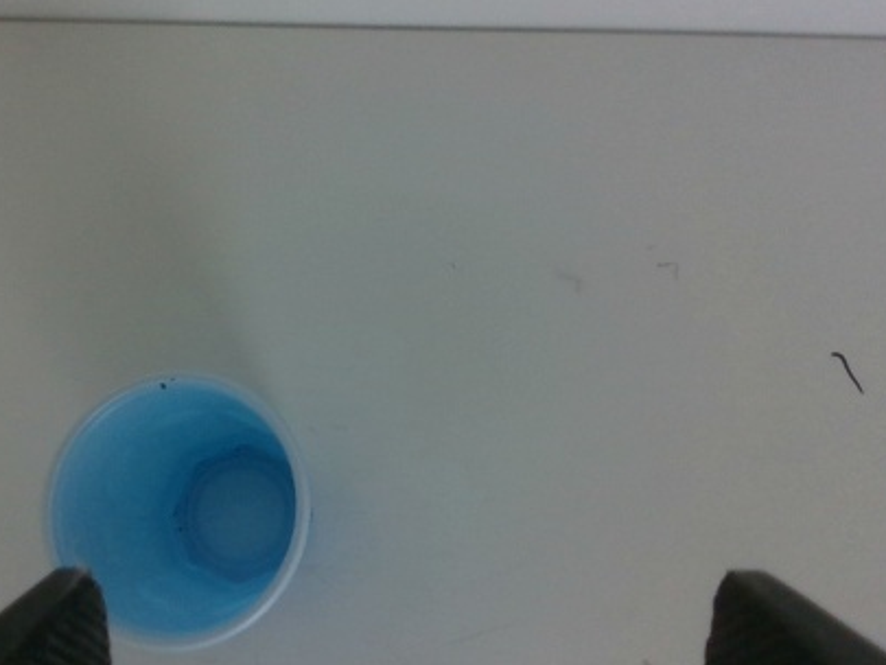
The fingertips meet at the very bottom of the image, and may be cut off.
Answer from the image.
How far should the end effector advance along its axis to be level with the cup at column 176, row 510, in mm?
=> Approximately 198 millimetres
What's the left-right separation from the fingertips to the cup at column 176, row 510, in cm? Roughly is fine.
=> Left by 7 centimetres
